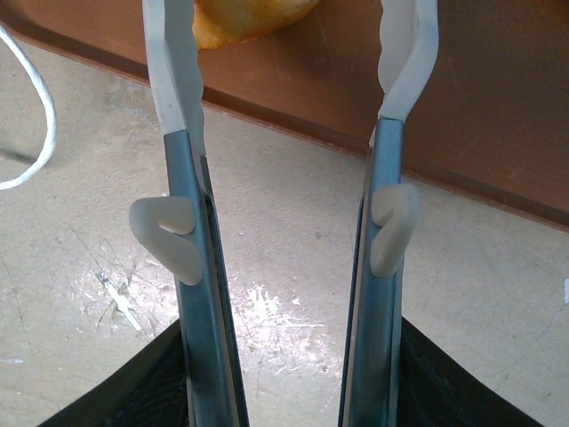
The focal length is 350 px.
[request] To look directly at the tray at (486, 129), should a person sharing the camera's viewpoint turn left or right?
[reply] right
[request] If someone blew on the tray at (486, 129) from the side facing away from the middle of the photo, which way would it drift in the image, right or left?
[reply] left
